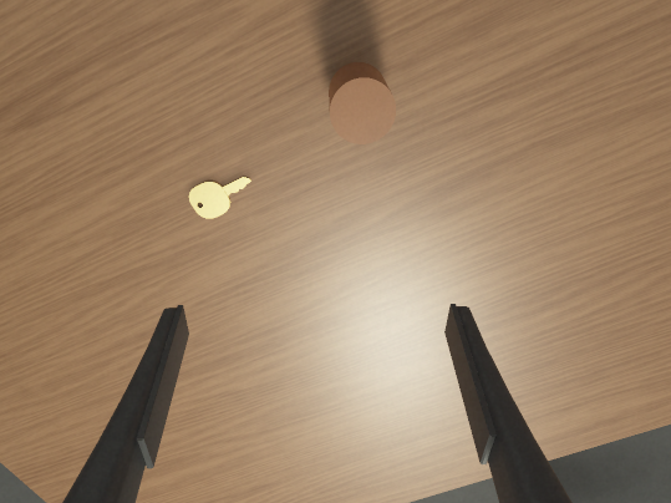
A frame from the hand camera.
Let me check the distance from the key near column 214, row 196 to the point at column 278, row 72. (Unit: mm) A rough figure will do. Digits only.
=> 90
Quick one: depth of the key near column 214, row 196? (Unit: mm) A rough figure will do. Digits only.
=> 340
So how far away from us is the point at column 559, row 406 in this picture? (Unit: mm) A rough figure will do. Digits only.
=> 443
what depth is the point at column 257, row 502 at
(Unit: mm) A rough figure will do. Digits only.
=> 497
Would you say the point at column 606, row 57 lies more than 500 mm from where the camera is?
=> no
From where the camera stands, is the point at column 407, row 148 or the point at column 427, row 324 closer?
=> point at column 407, row 148
